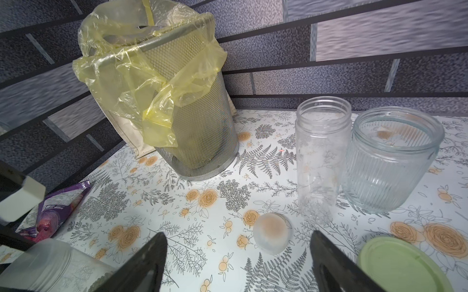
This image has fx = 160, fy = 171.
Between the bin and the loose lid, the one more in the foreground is the loose lid.
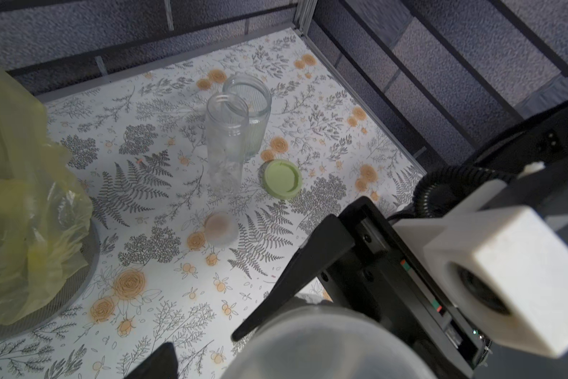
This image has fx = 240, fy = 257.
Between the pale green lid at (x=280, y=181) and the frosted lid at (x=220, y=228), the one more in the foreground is the frosted lid.
